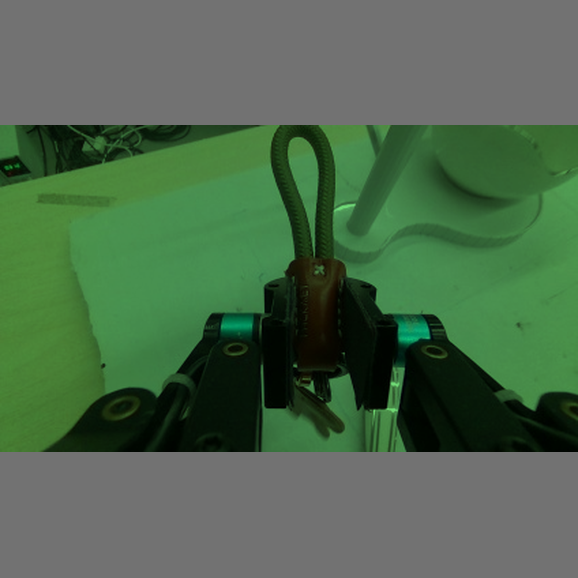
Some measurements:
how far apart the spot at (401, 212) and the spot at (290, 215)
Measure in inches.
It comes to 8 in.

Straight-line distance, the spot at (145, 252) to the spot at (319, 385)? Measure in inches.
About 8 in, straight-line.

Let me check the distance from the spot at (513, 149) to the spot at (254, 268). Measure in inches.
Around 9 in, point to point.

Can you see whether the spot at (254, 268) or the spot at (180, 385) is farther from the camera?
The spot at (254, 268) is further away.

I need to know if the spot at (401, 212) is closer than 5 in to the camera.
no

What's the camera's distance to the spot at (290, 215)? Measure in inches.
Maybe 4 in.

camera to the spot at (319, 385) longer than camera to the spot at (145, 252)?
no

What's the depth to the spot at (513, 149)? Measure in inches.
Its depth is about 9 in.

